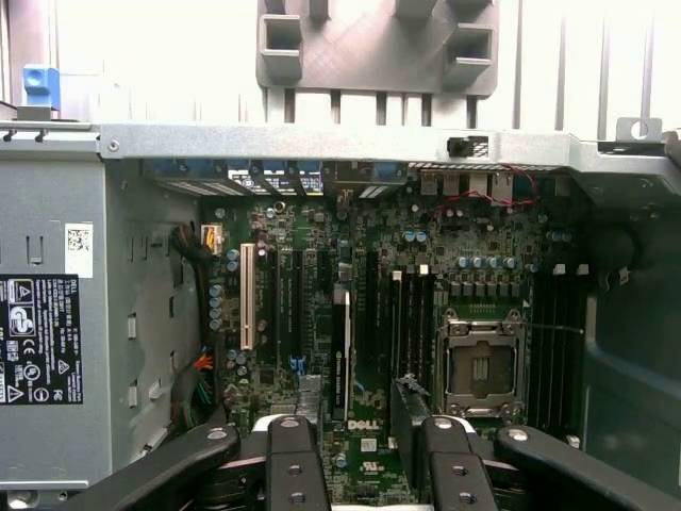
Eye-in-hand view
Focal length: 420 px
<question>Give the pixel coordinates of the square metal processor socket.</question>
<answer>x=479, y=367</answer>
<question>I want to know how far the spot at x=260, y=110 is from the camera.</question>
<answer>Approx. 0.359 metres</answer>
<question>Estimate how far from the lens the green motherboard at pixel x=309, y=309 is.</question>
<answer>Approx. 0.352 metres</answer>
